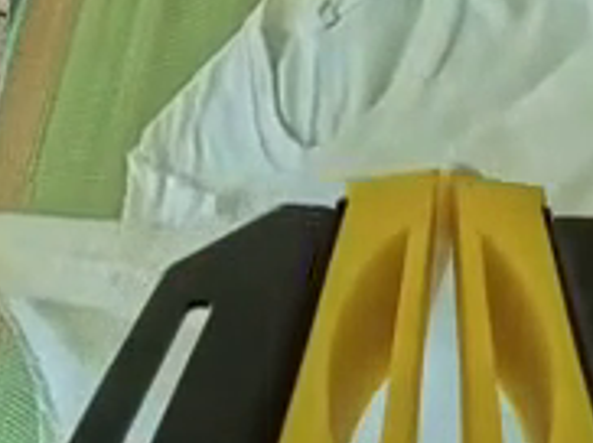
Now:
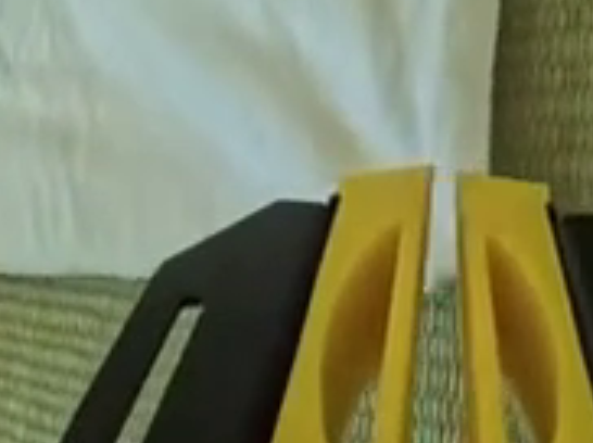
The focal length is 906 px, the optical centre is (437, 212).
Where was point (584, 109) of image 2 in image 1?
out of view
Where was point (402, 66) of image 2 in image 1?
out of view
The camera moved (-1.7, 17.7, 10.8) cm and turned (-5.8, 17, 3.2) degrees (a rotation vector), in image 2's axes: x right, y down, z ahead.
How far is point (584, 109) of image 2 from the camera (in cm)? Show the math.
Same point in image 1: out of view, so can't triangulate
Depth by eye ≈ 24.5 cm
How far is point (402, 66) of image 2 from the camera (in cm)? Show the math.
Same point in image 1: out of view, so can't triangulate
Depth by eye ≈ 26.8 cm
